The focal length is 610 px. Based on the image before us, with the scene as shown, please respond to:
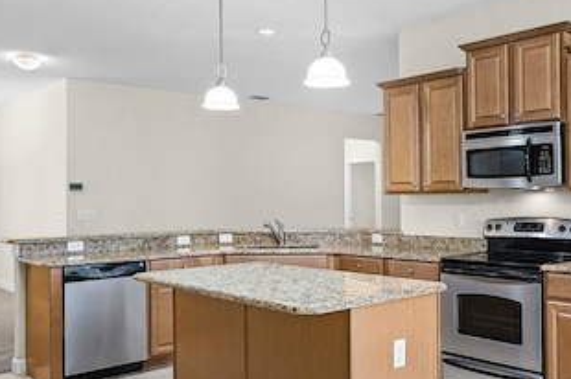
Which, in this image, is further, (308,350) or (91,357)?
(91,357)

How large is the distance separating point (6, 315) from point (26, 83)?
8.81 feet

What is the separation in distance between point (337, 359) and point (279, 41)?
3.55 metres

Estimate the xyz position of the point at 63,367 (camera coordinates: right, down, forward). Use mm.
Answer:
(-1525, 1236, 4375)

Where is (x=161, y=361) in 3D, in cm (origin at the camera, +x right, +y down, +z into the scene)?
(-97, 137, 492)

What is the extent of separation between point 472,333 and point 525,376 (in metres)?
0.42

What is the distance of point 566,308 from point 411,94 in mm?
2060

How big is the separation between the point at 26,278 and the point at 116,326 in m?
0.79

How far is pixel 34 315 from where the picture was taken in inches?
184

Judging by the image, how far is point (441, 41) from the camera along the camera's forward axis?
4722mm

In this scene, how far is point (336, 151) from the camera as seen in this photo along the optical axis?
31.4 feet

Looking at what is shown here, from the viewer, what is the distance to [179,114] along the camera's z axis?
7.82 meters

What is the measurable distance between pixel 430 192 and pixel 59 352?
2.88 metres

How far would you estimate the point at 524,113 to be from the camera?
3824 millimetres

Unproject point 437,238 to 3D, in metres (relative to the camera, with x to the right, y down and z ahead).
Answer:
(1.22, 0.39, 4.74)

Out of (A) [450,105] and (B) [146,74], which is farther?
(B) [146,74]

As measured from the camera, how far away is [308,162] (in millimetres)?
9226

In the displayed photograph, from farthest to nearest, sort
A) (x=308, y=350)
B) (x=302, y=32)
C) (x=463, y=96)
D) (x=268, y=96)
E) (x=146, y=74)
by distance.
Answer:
(x=268, y=96) > (x=146, y=74) > (x=302, y=32) > (x=463, y=96) > (x=308, y=350)

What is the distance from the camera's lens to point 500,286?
3.60 meters

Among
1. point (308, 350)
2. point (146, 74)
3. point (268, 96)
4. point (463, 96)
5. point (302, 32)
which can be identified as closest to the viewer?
point (308, 350)

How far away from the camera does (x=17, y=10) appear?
4.63 metres

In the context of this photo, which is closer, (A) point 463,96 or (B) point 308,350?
(B) point 308,350

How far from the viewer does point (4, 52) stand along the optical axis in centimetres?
594
